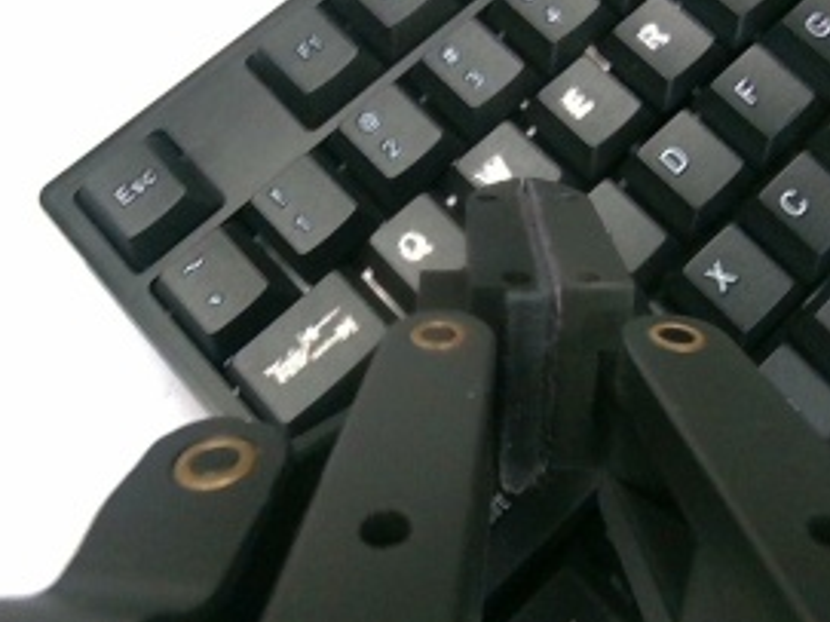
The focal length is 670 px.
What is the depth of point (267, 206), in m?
0.11
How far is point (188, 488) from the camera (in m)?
0.06
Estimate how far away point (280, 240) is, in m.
0.11
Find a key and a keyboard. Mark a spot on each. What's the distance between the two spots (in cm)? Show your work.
Key: at (295, 369), depth: about 10.2 cm
Keyboard: at (825, 105), depth: about 11.6 cm
Offset across the image: about 10.0 cm
Depth offset = 11.6 - 10.2 = 1.4 cm
Total distance = sqrt(offset across the image^2 + depth offset^2) = sqrt(10.0^2 + 1.4^2) = 10.1 cm
